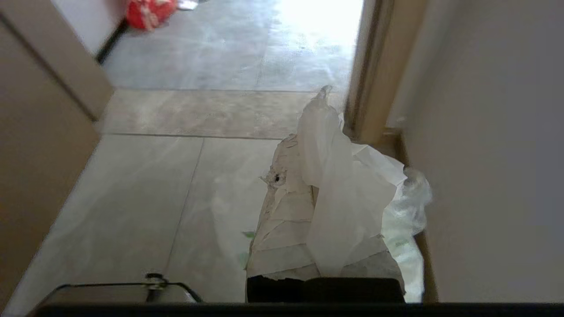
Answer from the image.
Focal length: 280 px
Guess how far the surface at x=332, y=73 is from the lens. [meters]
1.199 meters
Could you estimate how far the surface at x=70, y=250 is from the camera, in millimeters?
828 millimeters
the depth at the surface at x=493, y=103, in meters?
0.465 meters
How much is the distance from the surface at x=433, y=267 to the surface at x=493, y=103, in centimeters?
41.4 centimeters
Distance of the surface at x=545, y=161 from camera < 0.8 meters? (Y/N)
Y
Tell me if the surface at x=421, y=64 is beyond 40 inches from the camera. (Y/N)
N
